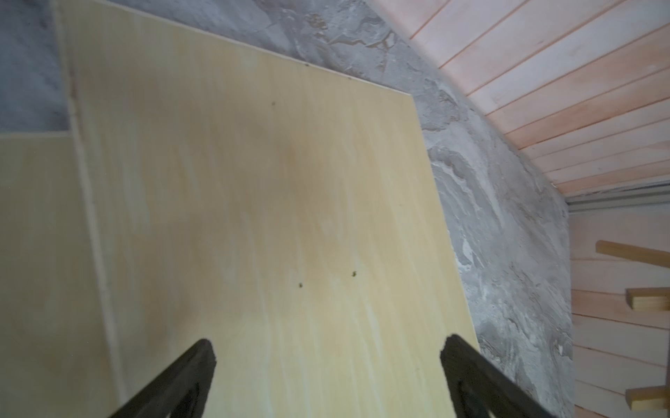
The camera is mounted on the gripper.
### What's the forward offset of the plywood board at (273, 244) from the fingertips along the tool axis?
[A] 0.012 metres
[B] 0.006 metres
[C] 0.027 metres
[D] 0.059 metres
D

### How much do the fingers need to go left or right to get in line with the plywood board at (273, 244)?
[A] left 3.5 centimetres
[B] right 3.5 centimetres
A

